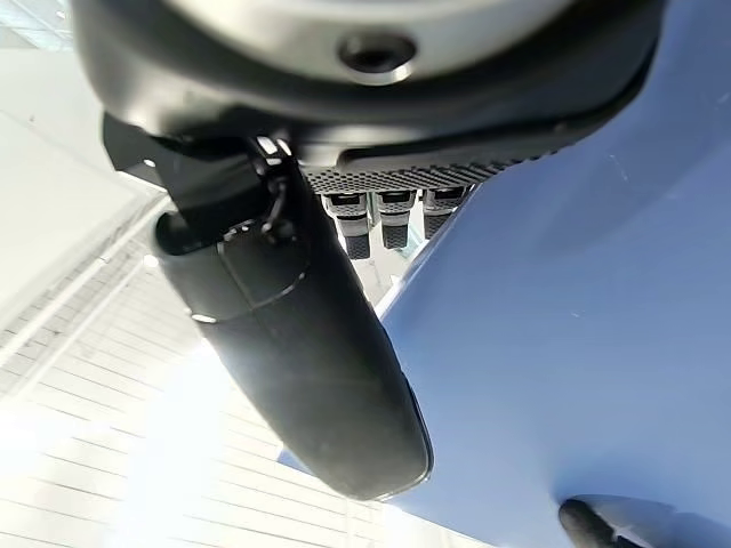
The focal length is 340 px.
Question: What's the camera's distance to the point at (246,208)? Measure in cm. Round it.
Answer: 6 cm

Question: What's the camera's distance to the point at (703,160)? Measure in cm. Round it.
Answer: 10 cm

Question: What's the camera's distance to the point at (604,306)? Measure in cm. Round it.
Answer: 13 cm

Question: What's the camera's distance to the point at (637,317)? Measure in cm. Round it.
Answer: 13 cm

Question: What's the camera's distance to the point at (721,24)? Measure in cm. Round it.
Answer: 8 cm

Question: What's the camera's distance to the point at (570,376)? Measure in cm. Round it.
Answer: 15 cm

